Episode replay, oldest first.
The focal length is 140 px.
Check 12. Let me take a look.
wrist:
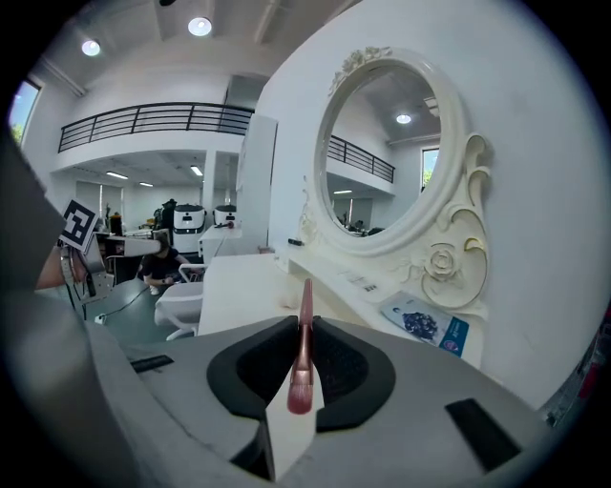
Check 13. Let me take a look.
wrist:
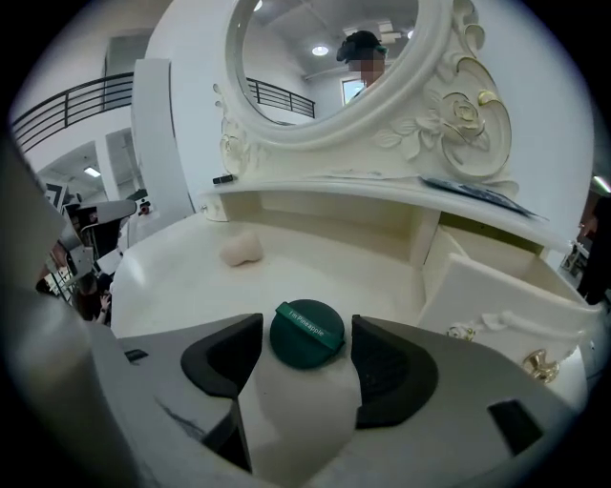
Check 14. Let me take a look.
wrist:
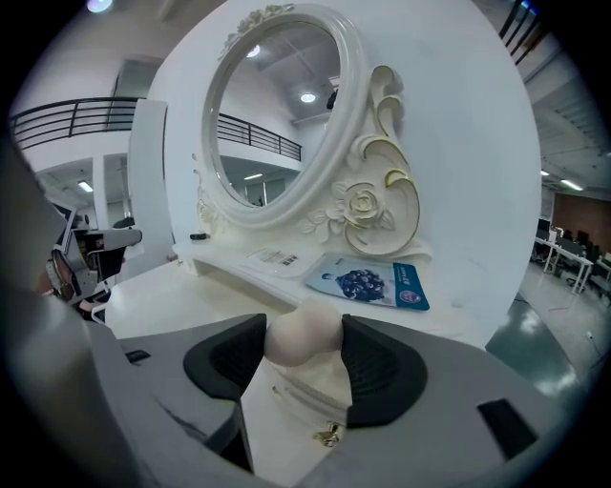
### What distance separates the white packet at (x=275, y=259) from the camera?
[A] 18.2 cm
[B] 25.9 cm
B

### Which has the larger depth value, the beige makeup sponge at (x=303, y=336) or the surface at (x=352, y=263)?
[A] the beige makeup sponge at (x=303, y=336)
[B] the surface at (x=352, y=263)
B

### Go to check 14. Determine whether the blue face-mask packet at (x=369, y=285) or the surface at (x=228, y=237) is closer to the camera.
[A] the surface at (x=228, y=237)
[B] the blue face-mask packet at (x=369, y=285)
B

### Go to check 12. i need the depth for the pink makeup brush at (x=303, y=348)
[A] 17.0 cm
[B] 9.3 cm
B

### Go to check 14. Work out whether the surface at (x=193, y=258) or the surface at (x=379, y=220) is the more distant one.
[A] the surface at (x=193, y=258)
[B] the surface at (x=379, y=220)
A

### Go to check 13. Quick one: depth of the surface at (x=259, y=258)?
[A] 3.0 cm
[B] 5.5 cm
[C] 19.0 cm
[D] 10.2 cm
C

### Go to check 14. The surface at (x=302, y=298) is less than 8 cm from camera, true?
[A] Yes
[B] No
B

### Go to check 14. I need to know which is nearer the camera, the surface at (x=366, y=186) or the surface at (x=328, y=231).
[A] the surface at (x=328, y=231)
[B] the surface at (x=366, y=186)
B

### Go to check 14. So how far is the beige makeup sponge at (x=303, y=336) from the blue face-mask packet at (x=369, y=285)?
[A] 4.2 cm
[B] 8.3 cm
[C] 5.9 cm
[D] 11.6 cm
D

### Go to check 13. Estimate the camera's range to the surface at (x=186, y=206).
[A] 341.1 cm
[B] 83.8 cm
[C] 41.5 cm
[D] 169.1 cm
B

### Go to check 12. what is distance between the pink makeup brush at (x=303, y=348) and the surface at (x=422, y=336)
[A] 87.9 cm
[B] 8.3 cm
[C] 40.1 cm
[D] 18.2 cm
D

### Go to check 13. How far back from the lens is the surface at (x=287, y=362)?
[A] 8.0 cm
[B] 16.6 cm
A

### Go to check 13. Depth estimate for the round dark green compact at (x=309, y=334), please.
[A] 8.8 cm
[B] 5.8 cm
A

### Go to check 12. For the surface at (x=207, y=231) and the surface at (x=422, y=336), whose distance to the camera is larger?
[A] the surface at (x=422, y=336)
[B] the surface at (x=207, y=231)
B

